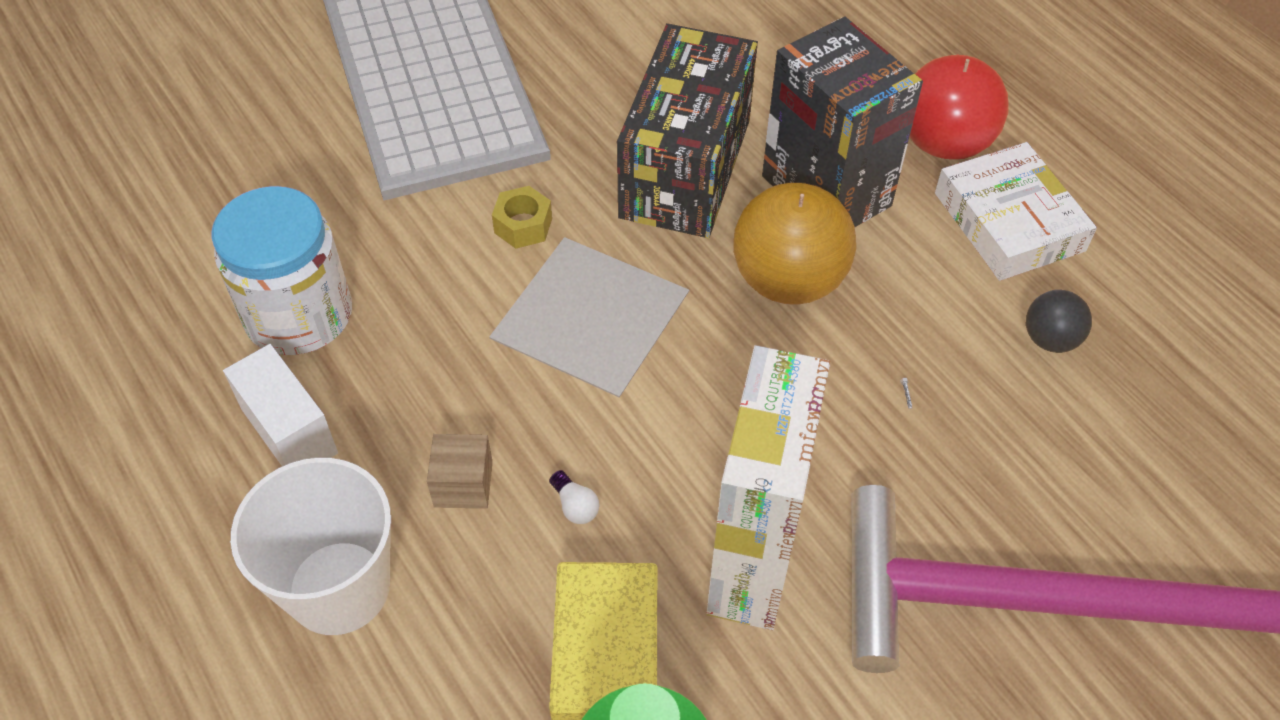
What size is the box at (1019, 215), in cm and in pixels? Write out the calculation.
Real size ~ 9.5 cm
Opposite edges: (977, 158), (1053, 261)
Size in the image = sqrt((1053 - 977)**2 + (261 - 158)**2) = 128 px
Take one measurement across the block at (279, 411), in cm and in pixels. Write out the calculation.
Real size ~ 3.7 cm
Opposite edges: (256, 428), (306, 393)
Size in the image = sqrt((306 - 256)**2 + (428 - 393)**2) = 61 px
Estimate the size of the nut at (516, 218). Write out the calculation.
Real size ~ 4.3 cm
Opposite edges: (493, 224), (551, 210)
Size in the image = sqrt((551 - 493)**2 + (224 - 210)**2) = 60 px
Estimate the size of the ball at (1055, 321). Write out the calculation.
Real size ~ 4.1 cm
Opposite edges: (1026, 321), (1091, 321)
Size in the image = 1091 - 1026 = 65 px
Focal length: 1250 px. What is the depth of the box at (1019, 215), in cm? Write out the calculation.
Distance = focal length * real size / size in the image = 1250 * 9.5 / 128 = 92.8 cm
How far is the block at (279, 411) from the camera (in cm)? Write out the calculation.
Distance = focal length * real size / size in the image = 1250 * 3.7 / 61 = 75.8 cm
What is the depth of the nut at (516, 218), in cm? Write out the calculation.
Distance = focal length * real size / size in the image = 1250 * 4.3 / 60 = 89.6 cm
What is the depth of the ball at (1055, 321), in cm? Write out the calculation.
Distance = focal length * real size / size in the image = 1250 * 4.1 / 65 = 78.8 cm
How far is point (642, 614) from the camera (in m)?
0.711
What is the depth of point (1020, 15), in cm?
105.9
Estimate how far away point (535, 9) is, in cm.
106.2
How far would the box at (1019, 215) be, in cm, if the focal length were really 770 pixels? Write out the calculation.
Distance = focal length * real size / size in the image = 770 * 9.5 / 128 = 57.1 cm
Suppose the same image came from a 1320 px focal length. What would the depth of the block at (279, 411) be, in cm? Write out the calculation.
Distance = focal length * real size / size in the image = 1320 * 3.7 / 61 = 80.1 cm
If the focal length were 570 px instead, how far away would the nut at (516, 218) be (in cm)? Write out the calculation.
Distance = focal length * real size / size in the image = 570 * 4.3 / 60 = 40.9 cm
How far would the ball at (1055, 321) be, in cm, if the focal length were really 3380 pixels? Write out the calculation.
Distance = focal length * real size / size in the image = 3380 * 4.1 / 65 = 213.2 cm
